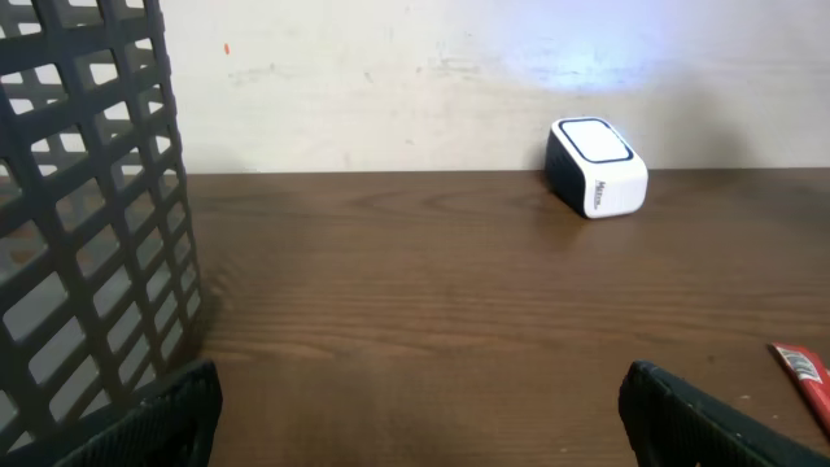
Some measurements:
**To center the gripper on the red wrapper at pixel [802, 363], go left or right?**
right

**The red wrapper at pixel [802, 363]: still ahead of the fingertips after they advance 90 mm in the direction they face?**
yep

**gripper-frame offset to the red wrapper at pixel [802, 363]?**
right by 290 mm / down by 154 mm / forward by 170 mm

